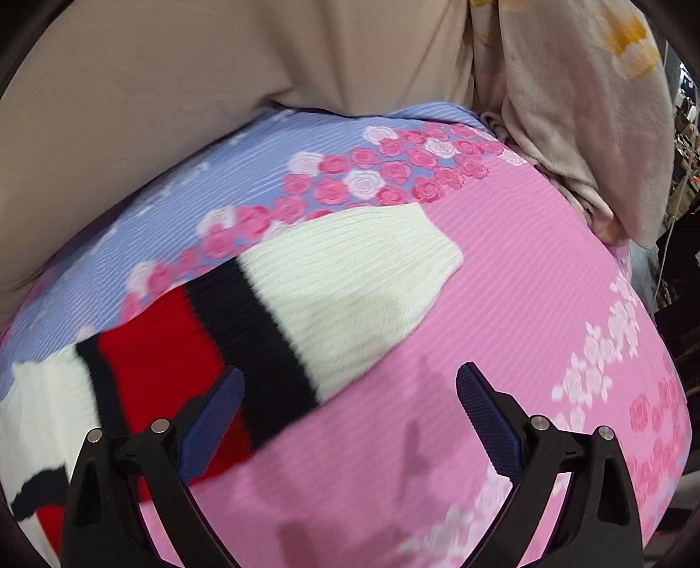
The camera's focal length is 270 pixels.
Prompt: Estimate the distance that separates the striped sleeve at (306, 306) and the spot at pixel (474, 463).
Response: 14.9 centimeters

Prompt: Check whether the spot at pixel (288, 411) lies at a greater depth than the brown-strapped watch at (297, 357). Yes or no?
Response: Not found

